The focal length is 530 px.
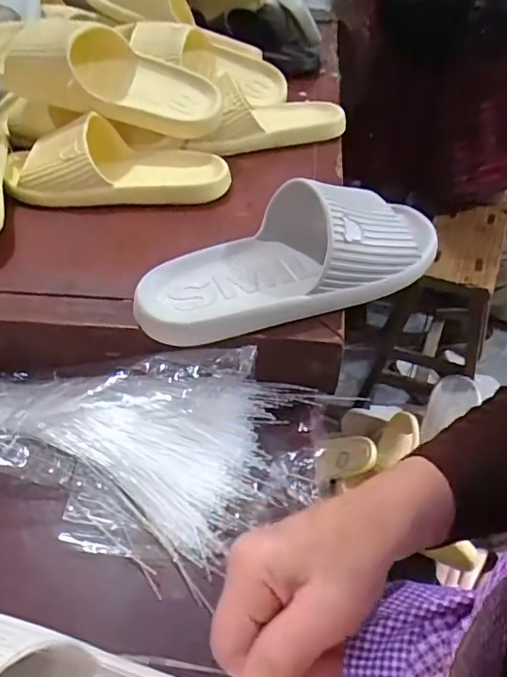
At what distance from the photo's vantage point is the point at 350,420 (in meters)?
1.204

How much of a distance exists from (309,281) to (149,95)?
32.1 cm

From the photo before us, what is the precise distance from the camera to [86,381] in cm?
43.1

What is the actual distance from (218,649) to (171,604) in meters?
0.108

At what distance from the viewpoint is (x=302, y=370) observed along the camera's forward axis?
0.418 m

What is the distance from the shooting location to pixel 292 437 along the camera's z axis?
41.3 cm

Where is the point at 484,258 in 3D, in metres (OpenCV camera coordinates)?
(0.500, -0.172, 1.142)

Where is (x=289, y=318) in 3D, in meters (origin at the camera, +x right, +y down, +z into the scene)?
(0.028, -0.016, 0.411)

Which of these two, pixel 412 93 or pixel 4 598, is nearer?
pixel 4 598

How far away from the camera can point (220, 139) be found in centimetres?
62.9

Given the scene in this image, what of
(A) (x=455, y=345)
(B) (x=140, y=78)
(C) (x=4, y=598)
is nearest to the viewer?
(C) (x=4, y=598)

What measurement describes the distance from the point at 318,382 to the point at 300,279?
8.6cm

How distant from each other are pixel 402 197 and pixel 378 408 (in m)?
0.491

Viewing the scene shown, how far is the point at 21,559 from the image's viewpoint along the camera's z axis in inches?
14.30

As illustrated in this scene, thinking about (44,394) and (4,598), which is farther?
(44,394)

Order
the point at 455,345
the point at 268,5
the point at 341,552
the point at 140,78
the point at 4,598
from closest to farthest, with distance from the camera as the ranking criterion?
the point at 341,552 < the point at 4,598 < the point at 140,78 < the point at 268,5 < the point at 455,345

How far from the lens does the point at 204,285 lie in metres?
0.421

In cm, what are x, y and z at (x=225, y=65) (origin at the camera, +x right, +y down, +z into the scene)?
(-3.7, -36.1, 70.0)

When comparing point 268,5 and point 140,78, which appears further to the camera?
point 268,5

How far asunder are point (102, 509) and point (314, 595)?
202mm

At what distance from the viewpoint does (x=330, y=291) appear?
1.351ft

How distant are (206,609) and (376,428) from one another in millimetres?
928

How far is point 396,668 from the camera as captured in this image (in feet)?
1.492
